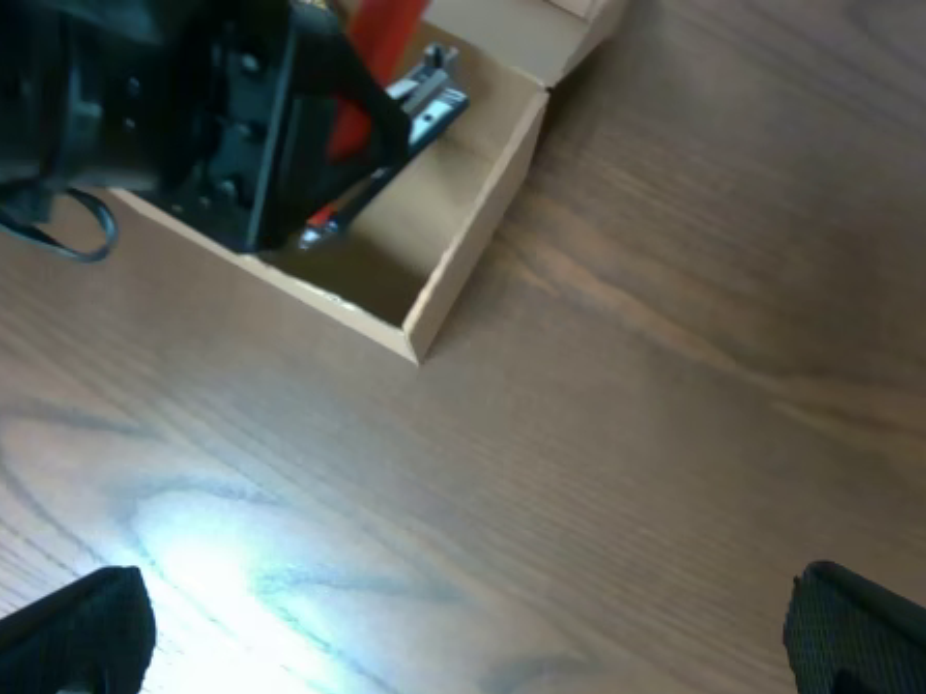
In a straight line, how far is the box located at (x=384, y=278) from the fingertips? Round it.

I estimate 0.32 m.

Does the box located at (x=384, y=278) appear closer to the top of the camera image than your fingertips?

Yes.

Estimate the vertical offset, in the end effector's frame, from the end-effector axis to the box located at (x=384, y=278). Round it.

It's 0.05 m down in the gripper's frame.

